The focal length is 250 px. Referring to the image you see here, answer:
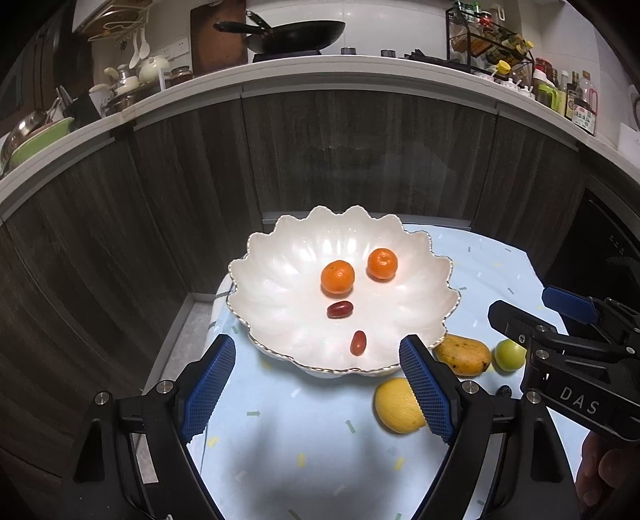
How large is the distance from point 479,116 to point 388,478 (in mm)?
661

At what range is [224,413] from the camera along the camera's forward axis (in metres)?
0.222

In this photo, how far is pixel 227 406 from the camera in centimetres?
22.8

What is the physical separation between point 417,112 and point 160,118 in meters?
0.616

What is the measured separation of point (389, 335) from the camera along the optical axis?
28.5 cm

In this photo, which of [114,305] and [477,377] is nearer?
[477,377]

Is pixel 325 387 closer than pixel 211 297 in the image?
Yes

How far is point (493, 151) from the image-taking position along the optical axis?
428 mm

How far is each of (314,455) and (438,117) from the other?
0.620 metres

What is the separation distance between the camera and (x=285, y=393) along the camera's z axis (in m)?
0.243

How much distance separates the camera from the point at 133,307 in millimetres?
579

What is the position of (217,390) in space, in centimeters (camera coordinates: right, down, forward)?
(-4.1, 4.9, 8.7)

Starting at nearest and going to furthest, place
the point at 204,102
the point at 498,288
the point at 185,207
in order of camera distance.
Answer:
the point at 498,288, the point at 204,102, the point at 185,207

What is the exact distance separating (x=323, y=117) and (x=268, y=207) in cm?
27.0

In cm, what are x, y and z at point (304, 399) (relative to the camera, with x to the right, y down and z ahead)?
(-1.4, 13.6, 23.8)

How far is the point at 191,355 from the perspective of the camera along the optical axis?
2.587 feet

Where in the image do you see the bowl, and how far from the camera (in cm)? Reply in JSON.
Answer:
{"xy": [279, 280], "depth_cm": 35.1}

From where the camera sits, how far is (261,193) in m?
0.588
